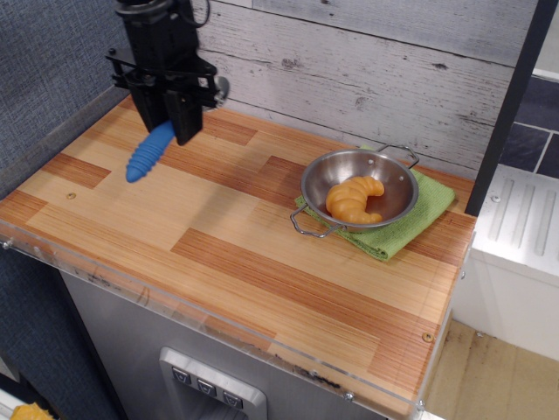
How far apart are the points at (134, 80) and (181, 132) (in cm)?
5.3
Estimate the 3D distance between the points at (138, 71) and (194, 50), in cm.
4.7
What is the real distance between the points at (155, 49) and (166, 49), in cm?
0.9
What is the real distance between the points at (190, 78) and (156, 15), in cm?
5.0
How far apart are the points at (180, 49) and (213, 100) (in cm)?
4.7
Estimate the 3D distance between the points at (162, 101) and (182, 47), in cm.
5.4
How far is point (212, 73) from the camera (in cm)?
37.5
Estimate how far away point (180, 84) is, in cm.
39.3
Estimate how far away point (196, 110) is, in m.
0.425
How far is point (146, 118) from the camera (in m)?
0.426
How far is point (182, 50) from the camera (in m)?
0.397
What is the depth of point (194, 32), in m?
0.403
